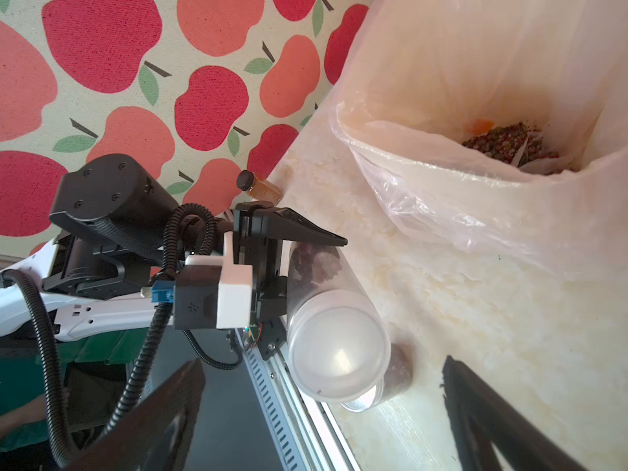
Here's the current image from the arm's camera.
The left-right offset of the lid near (338, 340) with respect to the end effector is 0.8 cm right.
To be level with the lid near (338, 340), the gripper must still advance 3.3 cm.
